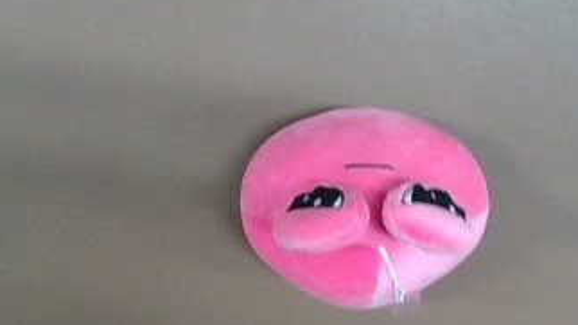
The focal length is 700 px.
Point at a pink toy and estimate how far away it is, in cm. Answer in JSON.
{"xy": [365, 202], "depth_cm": 44.4}
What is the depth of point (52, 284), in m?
0.630
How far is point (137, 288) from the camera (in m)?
0.630
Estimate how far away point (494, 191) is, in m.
0.608
